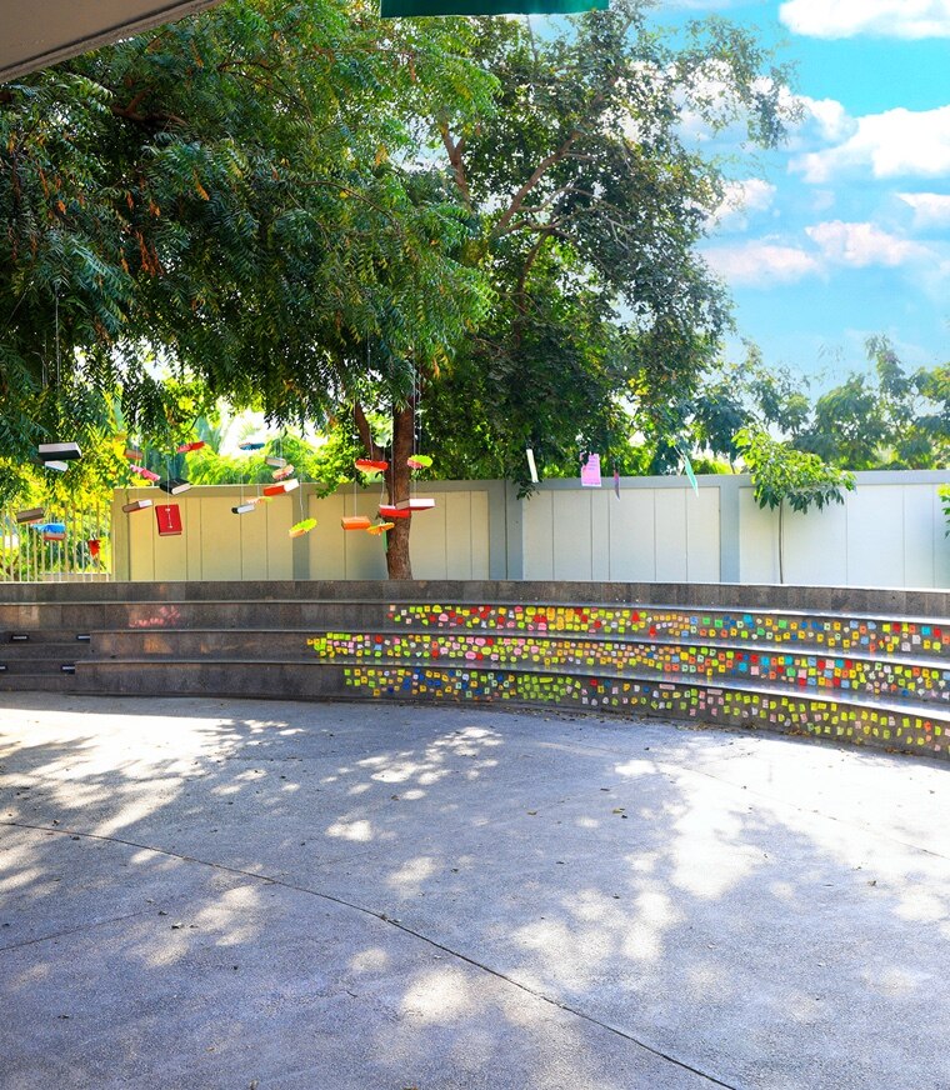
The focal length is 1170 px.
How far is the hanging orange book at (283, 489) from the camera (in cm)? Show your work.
Opposite edges: (262, 492), (299, 484)
True span ≈ 40.8 cm
Apparent span = sqrt((299 - 262)^2 + (492 - 484)^2) = 38 px
Depth = focal length * true span / apparent span = 1170 * 40.8 / 38 = 1256.2 cm
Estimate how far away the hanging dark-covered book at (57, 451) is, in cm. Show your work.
Opposite edges: (38, 453), (81, 451)
True span ≈ 29.4 cm
Apparent span = sqrt((81 - 38)^2 + (453 - 451)^2) = 43 px
Depth = focal length * true span / apparent span = 1170 * 29.4 / 43 = 800.0 cm
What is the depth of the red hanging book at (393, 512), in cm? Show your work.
Opposite edges: (378, 513), (412, 509)
True span ≈ 35.3 cm
Apparent span = sqrt((412 - 378)^2 + (513 - 509)^2) = 34 px
Depth = focal length * true span / apparent span = 1170 * 35.3 / 34 = 1214.7 cm
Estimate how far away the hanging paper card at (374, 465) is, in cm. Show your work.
Opposite edges: (354, 465), (388, 467)
True span ≈ 33.5 cm
Apparent span = sqrt((388 - 354)^2 + (467 - 465)^2) = 34 px
Depth = focal length * true span / apparent span = 1170 * 33.5 / 34 = 1152.8 cm
